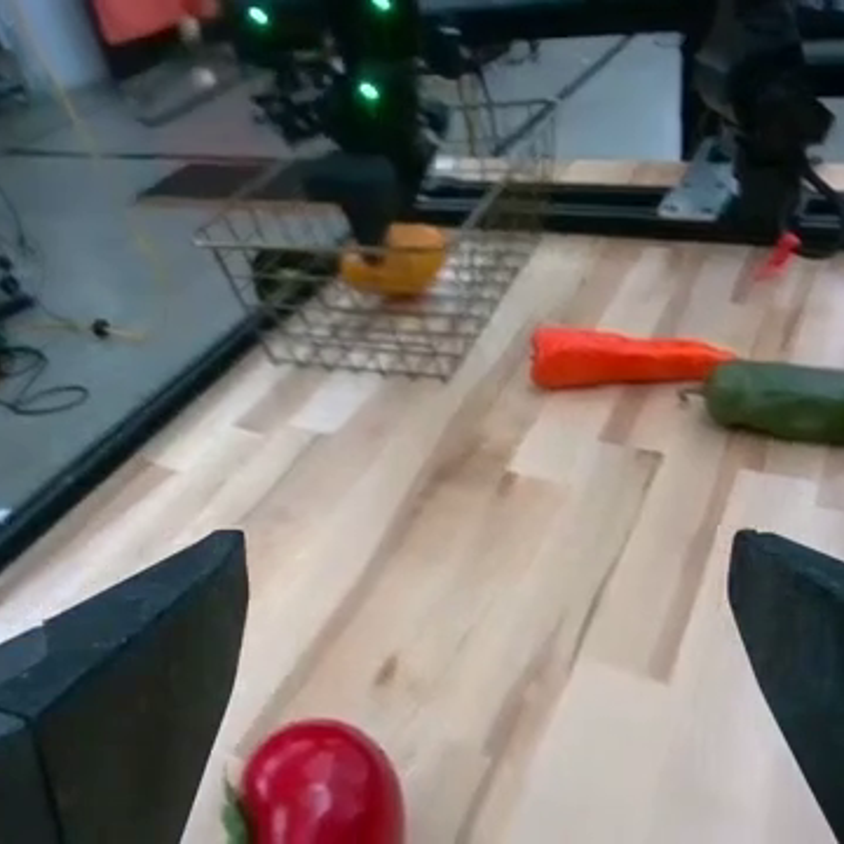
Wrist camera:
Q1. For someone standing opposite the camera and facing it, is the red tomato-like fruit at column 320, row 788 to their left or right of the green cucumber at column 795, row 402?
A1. right

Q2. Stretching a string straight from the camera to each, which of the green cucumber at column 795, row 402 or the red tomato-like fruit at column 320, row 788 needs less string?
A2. the red tomato-like fruit

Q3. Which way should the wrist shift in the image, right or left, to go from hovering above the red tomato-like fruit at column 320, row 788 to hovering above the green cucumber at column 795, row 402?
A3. right

